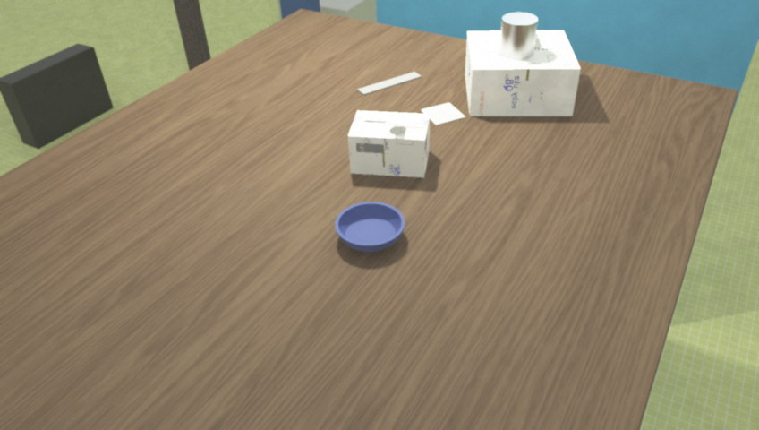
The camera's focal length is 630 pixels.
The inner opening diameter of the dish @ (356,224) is 0.075 meters.
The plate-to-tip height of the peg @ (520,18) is 0.054 meters.
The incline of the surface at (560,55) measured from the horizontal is 0°.
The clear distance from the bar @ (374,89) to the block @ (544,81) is 0.076 meters.
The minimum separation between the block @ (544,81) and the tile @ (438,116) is 0.009 meters.
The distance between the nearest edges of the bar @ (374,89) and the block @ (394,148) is 0.160 meters.
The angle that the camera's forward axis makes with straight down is 52°.
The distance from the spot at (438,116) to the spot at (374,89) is 0.138 meters.
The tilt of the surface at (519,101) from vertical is 0°.
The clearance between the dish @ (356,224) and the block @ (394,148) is 0.089 meters.
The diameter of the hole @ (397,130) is 0.024 meters.
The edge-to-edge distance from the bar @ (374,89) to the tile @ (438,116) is 0.097 meters.
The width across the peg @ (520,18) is 0.052 meters.
